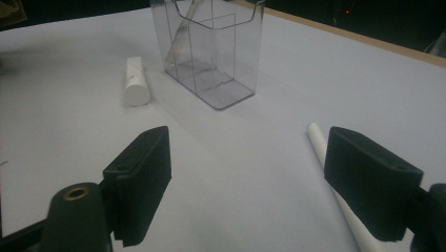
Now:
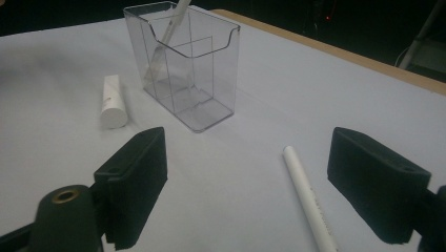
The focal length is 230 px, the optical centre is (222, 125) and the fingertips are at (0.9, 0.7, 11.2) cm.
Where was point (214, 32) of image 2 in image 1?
[237, 9]
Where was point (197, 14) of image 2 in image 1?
out of view
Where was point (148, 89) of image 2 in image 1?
[170, 71]
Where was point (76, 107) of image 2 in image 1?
[100, 86]
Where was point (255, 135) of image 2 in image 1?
[276, 114]
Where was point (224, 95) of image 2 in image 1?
[245, 77]
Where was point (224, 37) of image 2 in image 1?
[247, 13]
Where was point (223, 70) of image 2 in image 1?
[245, 55]
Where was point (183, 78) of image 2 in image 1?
[205, 62]
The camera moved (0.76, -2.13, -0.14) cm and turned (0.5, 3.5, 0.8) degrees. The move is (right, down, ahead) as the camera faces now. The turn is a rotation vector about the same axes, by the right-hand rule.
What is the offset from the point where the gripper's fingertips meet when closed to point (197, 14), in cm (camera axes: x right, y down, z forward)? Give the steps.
Match in image 1: out of view, so can't triangulate
Estimated depth ≈ 24.9 cm
Right of the camera ≈ -2.8 cm
Down from the camera ≈ -12.2 cm
From the fingertips = (right, down, depth) − fingertips = (-2.8, -12.2, 24.9) − (0.9, 0.7, 11.2) = (-3.7, -12.9, 13.7) cm
Between the fingers? no
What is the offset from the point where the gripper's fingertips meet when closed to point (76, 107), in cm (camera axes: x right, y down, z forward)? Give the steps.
Match in image 1: (100, 86)
Lens distortion: small
With the camera's turn undone = (100, 86) rotated by (-0.5, -3.5, -0.8) degrees = (81, 89)
Shift in y = 89 − 107 = -18 px
Pixels from centre = 89 − 125 = -36 px
Depth = (focal length × move down − pixels from centre × move ahead) ÷ shift = (230 × (-2.13) − (-36) × (-0.14)) ÷ (-18) = (-489.9 − 5.04) ÷ (-18) = -494.94 ÷ (-18) = 27.5 cm
Right of the camera ≈ -17.7 cm
Down from the camera ≈ -2.2 cm
From the fingertips = (right, down, depth) − fingertips = (-17.7, -2.2, 27.5) − (0.9, 0.7, 11.2) = (-18.6, -2.9, 16.3) cm
Between the fingers? no
